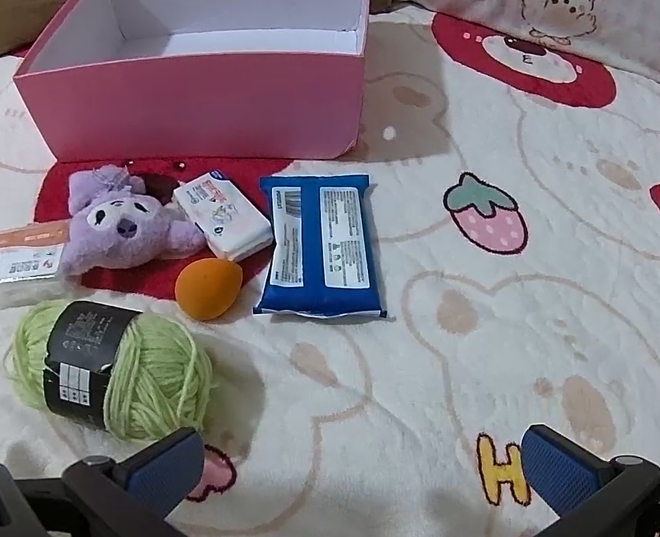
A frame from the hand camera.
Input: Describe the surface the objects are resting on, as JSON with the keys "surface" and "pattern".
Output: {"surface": "soft cream-white blanket or bedspread", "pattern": "cartoon bears, a strawberry and letters"}
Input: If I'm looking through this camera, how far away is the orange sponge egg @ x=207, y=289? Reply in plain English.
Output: The distance between the lens and the orange sponge egg @ x=207, y=289 is 32.3cm.
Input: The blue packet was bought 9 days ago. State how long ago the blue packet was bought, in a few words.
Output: 9 days ago
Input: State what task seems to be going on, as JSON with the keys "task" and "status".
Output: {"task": "probably picking up small items and putting them in a box", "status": "the gripper is open and holding nothing"}
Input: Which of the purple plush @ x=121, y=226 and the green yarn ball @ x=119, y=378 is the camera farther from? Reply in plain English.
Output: Of the purple plush @ x=121, y=226 and the green yarn ball @ x=119, y=378, the more distant from the viewpoint is the purple plush.
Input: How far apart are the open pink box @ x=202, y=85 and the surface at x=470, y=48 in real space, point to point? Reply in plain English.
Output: The distance of the open pink box @ x=202, y=85 from the surface at x=470, y=48 is about 31.9cm.
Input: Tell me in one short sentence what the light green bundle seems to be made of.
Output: It seems to be made of soft strands of yarn.
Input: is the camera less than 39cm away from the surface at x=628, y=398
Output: yes
